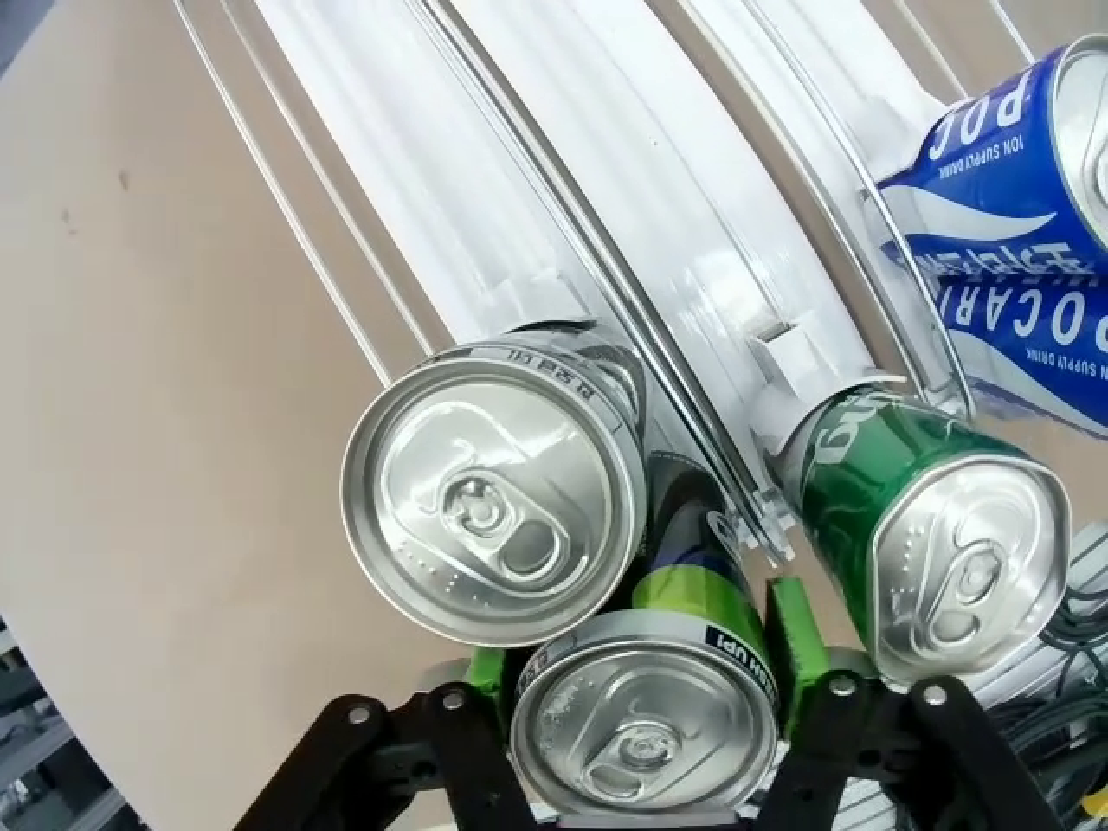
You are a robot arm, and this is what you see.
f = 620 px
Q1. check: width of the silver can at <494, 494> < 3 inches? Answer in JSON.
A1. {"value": true}

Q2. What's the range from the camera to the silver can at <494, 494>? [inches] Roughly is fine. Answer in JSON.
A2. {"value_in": 4}

